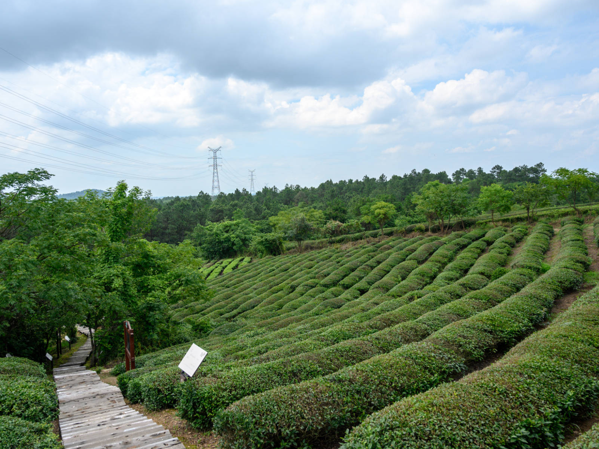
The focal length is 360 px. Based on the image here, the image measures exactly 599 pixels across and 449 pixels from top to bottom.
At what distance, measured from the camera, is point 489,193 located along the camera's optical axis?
123 ft

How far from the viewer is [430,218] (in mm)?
42041

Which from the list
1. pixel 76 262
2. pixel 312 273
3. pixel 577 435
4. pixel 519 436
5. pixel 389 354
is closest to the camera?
pixel 519 436

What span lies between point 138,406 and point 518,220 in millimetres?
40185

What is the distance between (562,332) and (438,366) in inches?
117

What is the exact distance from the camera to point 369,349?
8770 mm

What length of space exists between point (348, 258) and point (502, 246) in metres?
13.5

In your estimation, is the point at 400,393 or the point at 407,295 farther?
the point at 407,295

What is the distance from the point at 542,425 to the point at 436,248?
90.4 ft

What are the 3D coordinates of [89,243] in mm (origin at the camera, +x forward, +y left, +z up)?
(14217, 8251, -745)

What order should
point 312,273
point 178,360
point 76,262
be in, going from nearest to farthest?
point 178,360, point 76,262, point 312,273

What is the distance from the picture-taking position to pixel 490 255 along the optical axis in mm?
23502

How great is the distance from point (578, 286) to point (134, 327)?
767 inches

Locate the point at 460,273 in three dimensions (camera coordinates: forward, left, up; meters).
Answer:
(22.53, -9.88, -3.04)

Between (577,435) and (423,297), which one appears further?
(423,297)

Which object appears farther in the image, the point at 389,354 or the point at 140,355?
the point at 140,355

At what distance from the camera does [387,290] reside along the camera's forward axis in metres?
23.2

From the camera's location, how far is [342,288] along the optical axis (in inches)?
1056

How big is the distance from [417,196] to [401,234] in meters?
6.04

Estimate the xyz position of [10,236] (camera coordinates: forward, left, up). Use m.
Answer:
(13.13, 10.54, -0.45)

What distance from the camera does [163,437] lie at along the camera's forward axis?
528 cm

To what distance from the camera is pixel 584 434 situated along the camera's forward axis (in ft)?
14.2

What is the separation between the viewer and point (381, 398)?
621 centimetres
